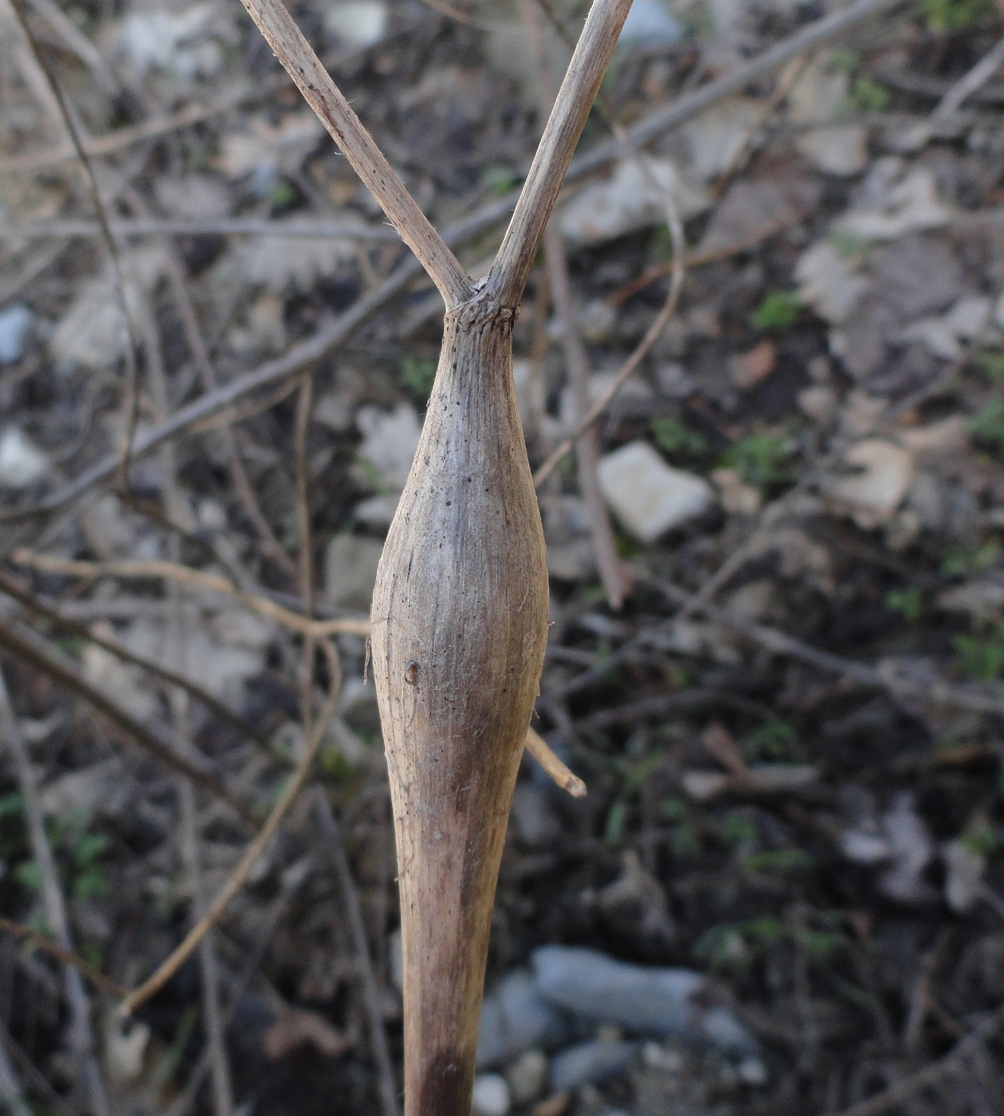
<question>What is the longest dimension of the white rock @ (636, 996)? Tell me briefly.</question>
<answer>66 millimetres or so.</answer>
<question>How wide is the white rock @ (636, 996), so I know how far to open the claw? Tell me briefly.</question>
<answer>42 millimetres or so.</answer>
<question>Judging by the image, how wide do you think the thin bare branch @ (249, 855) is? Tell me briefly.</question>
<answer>I'd estimate 3 millimetres.</answer>
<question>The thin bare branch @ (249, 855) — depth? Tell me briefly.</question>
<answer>250 millimetres from the camera.</answer>
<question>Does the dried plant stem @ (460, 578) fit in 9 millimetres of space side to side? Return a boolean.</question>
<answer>False</answer>
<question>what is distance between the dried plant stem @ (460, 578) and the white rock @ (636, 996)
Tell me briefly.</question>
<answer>About 233 millimetres apart.</answer>
